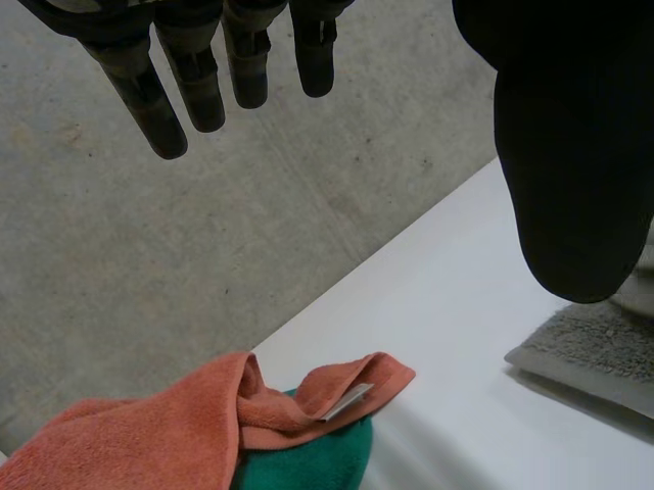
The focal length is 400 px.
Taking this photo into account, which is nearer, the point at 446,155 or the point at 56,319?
the point at 56,319

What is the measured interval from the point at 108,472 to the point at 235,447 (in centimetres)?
7.9

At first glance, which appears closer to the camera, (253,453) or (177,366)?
(253,453)

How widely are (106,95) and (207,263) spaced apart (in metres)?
0.280

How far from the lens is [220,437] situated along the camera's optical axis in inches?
11.31

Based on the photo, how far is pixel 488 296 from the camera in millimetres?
368

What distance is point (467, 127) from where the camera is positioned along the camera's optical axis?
0.767 meters

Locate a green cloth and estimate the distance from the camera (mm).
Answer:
(306, 463), 269 mm

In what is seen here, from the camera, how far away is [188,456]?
27.8 centimetres

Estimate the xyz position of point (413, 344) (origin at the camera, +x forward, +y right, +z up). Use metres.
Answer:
(0.372, 0.079, -0.089)

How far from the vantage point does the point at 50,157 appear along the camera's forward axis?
0.547 meters

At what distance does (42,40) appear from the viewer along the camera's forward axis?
540 millimetres

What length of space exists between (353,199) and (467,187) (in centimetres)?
21.0

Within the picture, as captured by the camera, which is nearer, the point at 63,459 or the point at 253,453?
the point at 63,459

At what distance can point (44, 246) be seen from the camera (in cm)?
54.8

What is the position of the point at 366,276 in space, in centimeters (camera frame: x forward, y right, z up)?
(62.4, 5.9, -4.3)

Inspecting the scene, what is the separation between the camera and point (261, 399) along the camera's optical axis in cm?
32.7

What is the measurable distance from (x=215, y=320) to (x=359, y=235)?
10.93 inches
